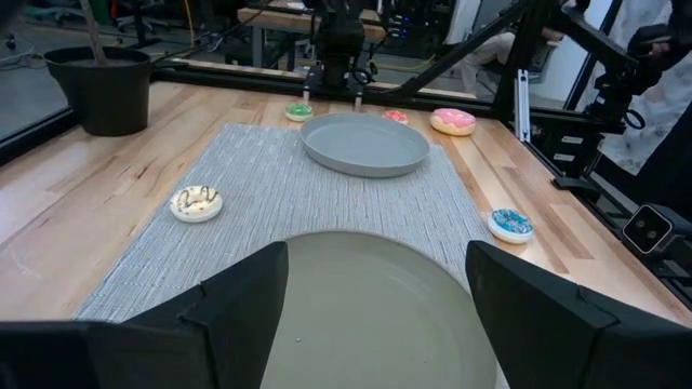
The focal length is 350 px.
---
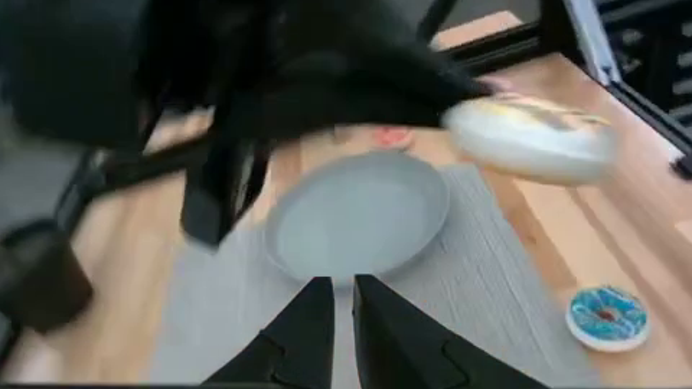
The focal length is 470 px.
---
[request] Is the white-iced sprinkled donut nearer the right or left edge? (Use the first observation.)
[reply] Left
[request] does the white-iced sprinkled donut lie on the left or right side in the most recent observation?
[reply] Right
